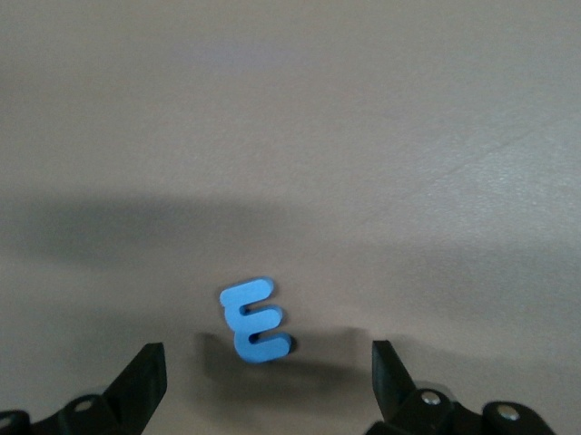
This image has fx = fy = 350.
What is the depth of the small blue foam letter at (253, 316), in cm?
16.0
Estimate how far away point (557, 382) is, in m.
0.156
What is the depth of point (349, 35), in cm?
16.0
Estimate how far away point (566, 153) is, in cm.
15.3
